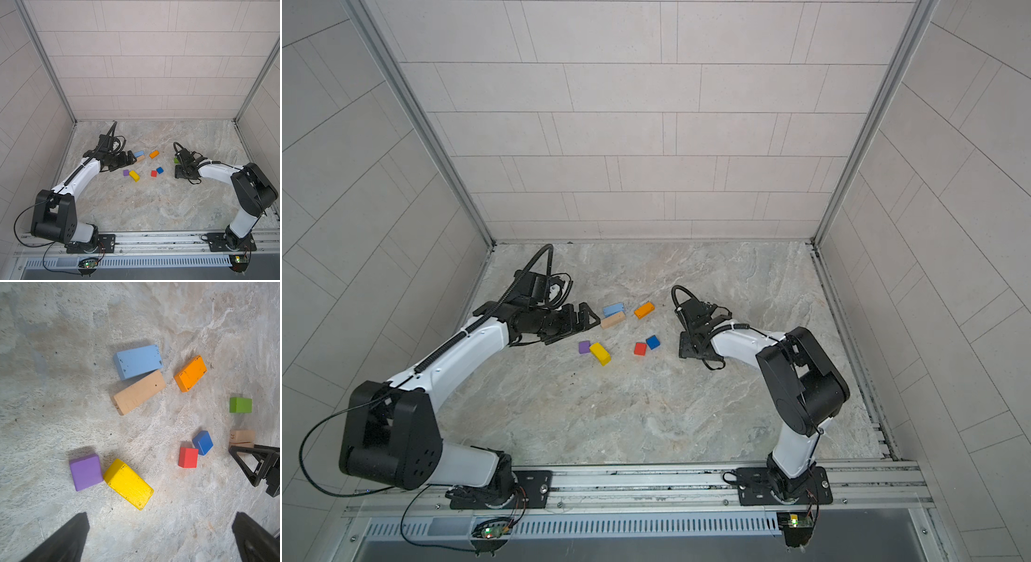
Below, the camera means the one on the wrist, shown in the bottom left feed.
Okay, and how long is the yellow brick @ x=128, y=484? Answer: 2.5 in
Width across the red cube @ x=187, y=457, please. Answer: 1.2 in
which one closer to camera, the light-blue brick @ x=138, y=361 or the purple cube @ x=86, y=471? Answer: the purple cube
Tell me the width of the orange brick @ x=190, y=373 in the real world. Answer: 1.2 in
